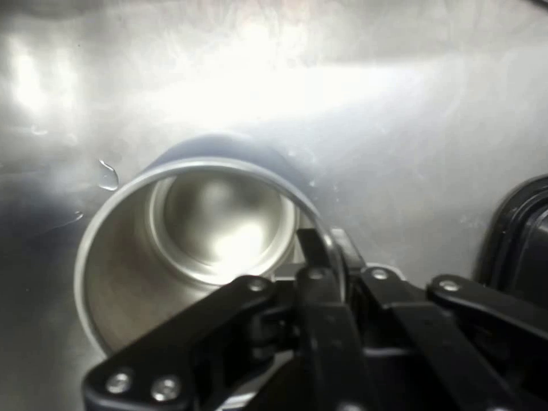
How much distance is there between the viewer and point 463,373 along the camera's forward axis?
0.080 metres

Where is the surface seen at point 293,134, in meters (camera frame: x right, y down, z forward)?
(0.010, -0.040, 0.235)

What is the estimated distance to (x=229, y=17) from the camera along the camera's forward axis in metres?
0.225

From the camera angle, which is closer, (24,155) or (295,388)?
(295,388)

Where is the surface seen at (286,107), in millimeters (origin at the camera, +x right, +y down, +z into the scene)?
(7, -54, 233)

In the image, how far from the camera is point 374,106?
0.763 feet

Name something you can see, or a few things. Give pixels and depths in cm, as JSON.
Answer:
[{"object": "cup", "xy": [216, 226], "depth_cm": 23.5}, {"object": "steel sink floor", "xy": [432, 125], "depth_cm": 23.4}]

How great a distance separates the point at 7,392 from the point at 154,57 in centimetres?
20.1

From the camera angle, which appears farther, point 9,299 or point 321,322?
point 9,299

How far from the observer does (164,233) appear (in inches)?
8.79

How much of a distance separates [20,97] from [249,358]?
19.5 centimetres

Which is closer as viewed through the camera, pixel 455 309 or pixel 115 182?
pixel 455 309

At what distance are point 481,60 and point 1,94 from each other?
0.256 m

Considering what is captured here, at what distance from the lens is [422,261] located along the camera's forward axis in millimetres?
247

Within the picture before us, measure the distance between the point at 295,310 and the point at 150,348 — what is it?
4.3 cm

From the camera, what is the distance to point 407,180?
0.239 meters

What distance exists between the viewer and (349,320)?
99 mm

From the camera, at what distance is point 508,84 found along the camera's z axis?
23.0 centimetres
